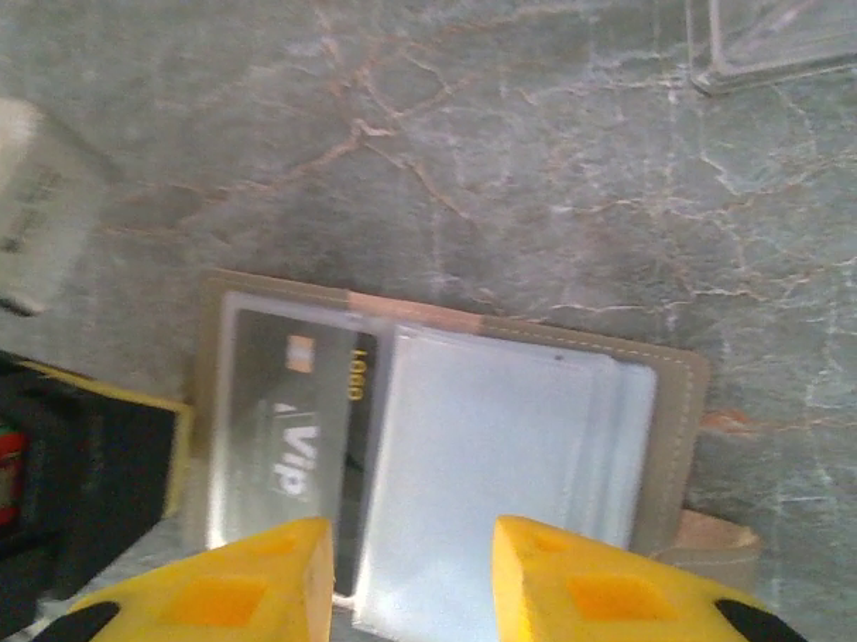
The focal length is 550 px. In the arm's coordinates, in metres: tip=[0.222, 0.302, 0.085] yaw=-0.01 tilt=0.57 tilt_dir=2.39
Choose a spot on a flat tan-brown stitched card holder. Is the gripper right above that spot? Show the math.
Flat tan-brown stitched card holder: pixel (681, 412)
Where the gripper would land: (508, 448)
Error right in the picture ≈ 0.042 m
Error up in the picture ≈ 0.011 m
Picture right, in the arm's axes = (cos(yaw), sin(yaw)) = (cos(-0.01), sin(-0.01)) = (1.000, -0.010)
Picture up, in the arm's axes = (-sin(yaw), cos(yaw)) = (0.010, 1.000)
Move = error right × picture right + error up × picture up = 0.042 × (1.000, -0.010) + 0.011 × (0.010, 1.000) = (0.042, 0.011) m
Goal = tip + move = (0.222, 0.302) + (0.042, 0.011) = (0.264, 0.313) m
Length of the move = √(0.042² + 0.011²) = 0.043 m
Lined up (within 0.02 m)? 0.043 ≥ 0.02, so no
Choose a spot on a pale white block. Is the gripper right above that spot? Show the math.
Pale white block: pixel (10, 198)
Where the gripper would land: (508, 448)
Error right in the picture ≈ -0.082 m
Error up in the picture ≈ 0.061 m
Picture right, in the arm's axes = (cos(yaw), sin(yaw)) = (cos(-0.01), sin(-0.01)) = (1.000, -0.010)
Picture up, in the arm's axes = (-sin(yaw), cos(yaw)) = (0.010, 1.000)
Move = error right × picture right + error up × picture up = -0.082 × (1.000, -0.010) + 0.061 × (0.010, 1.000) = (-0.081, 0.062) m
Goal = tip + move = (0.222, 0.302) + (-0.081, 0.062) = (0.141, 0.364) m
Length of the move = √((-0.081)² + 0.062²) = 0.102 m
Lined up (within 0.02 m)? 0.102 ≥ 0.02, so no
